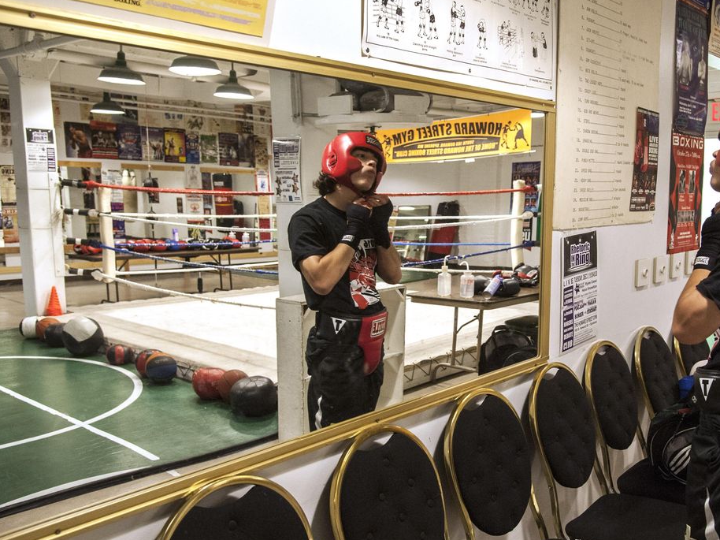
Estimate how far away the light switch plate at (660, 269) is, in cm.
328.3
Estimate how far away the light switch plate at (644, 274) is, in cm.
311.2
